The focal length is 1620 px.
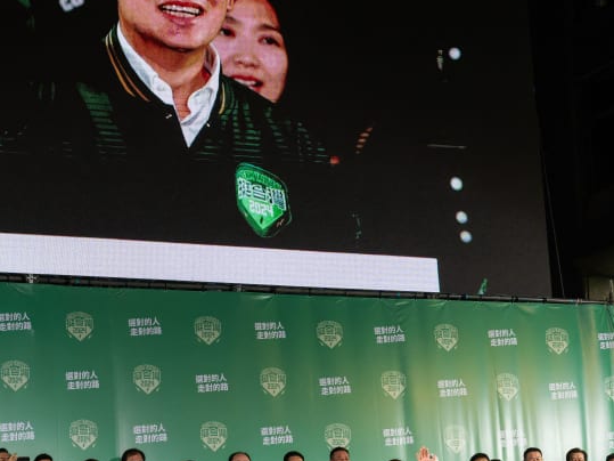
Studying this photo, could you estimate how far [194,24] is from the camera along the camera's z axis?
16519 mm

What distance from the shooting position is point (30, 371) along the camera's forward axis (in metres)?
14.6

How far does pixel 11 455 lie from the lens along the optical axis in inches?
543

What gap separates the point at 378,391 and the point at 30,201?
3.88m

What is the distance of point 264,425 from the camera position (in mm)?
15412

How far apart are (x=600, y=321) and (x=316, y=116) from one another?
3729 millimetres

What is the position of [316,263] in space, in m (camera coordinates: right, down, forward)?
(0.09, 0.33, 16.41)

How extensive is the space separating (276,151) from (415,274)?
6.37 feet

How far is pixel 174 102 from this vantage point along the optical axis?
53.1ft

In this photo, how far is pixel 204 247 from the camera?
16.0 meters

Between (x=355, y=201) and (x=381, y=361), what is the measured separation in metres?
1.74

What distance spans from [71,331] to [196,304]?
1.29 m

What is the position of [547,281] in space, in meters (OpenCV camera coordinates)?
(2.60, 0.55, 17.44)

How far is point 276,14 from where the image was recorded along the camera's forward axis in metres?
16.9

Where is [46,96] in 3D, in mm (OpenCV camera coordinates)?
(-2521, -1294, 15629)

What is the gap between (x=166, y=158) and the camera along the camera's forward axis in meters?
16.0

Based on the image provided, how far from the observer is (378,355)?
16.1 metres

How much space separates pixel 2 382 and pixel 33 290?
3.02 feet
